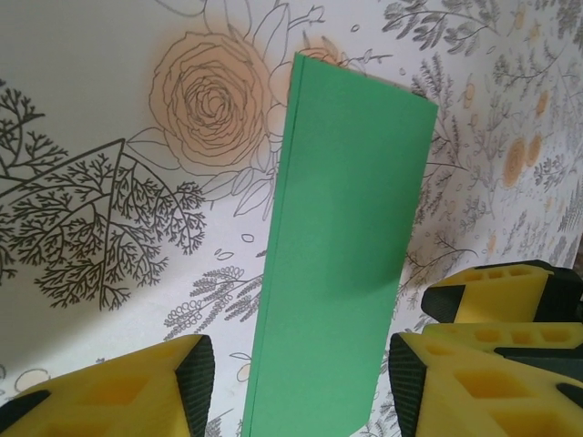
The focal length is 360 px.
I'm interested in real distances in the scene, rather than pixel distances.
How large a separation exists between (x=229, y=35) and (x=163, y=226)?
0.059 meters

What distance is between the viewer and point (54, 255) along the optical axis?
89mm

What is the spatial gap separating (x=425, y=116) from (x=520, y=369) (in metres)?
0.139

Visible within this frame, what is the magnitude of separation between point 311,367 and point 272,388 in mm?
24

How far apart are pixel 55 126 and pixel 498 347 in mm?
164

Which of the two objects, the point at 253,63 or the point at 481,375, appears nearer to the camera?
the point at 481,375

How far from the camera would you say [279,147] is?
125mm

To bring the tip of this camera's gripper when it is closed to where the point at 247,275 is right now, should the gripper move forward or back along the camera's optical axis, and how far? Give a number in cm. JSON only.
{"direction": "forward", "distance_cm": 3.7}

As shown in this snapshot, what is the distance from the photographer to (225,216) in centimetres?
11.8

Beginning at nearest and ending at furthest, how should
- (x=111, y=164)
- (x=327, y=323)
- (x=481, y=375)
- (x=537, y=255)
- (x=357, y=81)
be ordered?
(x=481, y=375) → (x=111, y=164) → (x=357, y=81) → (x=327, y=323) → (x=537, y=255)

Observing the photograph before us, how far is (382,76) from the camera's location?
15.1 cm

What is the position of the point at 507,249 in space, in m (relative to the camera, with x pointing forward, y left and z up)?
(0.323, -0.195, -0.028)

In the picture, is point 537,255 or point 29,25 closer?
point 29,25

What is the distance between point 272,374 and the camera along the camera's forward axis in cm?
15.5

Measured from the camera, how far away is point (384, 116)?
159 millimetres

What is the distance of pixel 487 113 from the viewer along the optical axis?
0.738 feet

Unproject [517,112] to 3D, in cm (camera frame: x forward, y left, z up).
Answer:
(25.6, -16.3, 7.8)

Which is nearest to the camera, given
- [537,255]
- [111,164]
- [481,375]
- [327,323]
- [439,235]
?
[481,375]

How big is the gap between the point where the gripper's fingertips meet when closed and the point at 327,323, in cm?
8.0

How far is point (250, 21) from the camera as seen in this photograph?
10.6 centimetres

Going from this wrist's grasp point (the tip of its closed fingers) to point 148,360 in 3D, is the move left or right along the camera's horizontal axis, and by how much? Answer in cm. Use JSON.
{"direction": "left", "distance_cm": 3.3}

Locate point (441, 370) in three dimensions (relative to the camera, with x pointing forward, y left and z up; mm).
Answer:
(69, -29, -30)

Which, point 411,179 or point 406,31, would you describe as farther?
point 411,179

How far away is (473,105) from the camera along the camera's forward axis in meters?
0.210

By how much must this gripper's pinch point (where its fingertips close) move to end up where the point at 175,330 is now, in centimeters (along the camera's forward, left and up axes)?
(2.3, 4.1, -0.2)

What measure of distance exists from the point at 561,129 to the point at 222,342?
14.66 inches

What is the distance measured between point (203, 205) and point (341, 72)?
0.073 m
